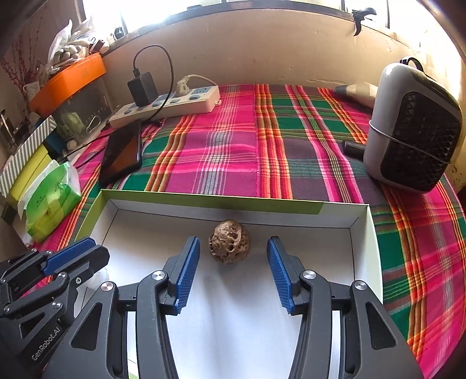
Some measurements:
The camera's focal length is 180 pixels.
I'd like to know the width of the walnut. 2.7 cm.
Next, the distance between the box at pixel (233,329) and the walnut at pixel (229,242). 6.3 cm.
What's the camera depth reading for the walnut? 11.3 cm.
